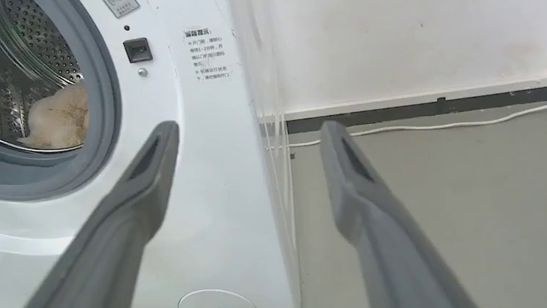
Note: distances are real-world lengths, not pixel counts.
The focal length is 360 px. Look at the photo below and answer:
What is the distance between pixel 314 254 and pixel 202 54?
1.669 feet

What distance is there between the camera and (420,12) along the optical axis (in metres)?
0.788

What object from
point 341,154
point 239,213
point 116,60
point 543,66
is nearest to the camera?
point 341,154

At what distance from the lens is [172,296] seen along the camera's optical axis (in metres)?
0.516

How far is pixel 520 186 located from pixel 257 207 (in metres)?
0.605

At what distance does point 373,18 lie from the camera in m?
0.799

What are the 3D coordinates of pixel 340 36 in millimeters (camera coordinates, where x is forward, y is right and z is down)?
(826, 156, -276)

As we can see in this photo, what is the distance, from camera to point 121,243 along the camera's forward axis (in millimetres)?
71

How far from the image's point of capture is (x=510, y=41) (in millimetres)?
828

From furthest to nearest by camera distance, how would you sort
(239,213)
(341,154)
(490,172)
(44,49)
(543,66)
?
(543,66) > (490,172) > (44,49) > (239,213) > (341,154)

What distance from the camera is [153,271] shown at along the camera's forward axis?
480mm

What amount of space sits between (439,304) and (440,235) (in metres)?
0.685

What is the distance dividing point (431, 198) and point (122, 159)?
615mm

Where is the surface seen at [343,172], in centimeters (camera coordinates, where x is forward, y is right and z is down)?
(9.4, 1.8, 0.4)

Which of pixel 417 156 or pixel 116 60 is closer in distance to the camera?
pixel 116 60

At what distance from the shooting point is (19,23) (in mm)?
503

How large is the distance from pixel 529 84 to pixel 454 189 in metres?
0.359

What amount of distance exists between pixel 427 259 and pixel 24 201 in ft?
1.654

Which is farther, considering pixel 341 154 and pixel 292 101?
pixel 292 101

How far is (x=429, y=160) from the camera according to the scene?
0.839 meters

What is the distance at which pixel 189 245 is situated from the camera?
44.4 centimetres

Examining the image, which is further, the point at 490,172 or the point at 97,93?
the point at 490,172

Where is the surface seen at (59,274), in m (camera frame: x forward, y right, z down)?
(0.064, -0.039, 0.022)
